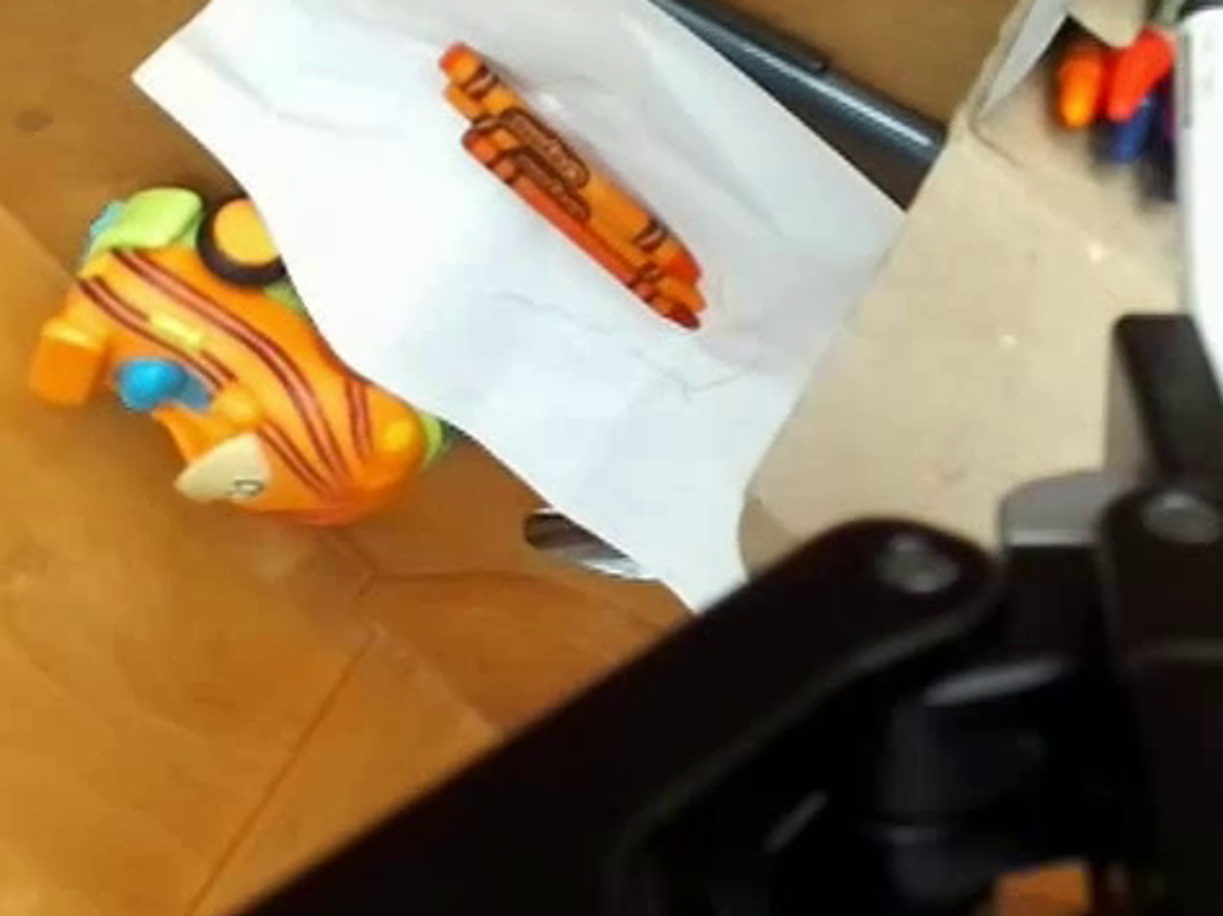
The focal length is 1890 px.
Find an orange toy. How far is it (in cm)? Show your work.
Position in the image: (254, 378)
Edges: (83, 258), (411, 481)
Apparent size = √((411 − 83)² + (481 − 258)²) = 397 px
Physical size ≈ 11.6 cm
Depth = focal length × physical size ÷ apparent size = 1890 × 11.6 ÷ 397 = 55.2 cm
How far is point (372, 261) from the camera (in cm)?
54.7
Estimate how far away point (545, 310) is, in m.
0.541
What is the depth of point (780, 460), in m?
0.237
